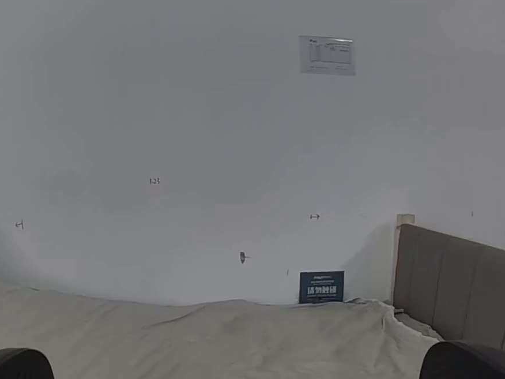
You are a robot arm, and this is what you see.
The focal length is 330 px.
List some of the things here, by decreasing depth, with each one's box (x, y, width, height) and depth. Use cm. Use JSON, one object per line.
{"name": "dark blue sign", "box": [299, 271, 45, 33], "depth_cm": 121.7}
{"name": "white paper notice", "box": [300, 36, 55, 39], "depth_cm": 121.0}

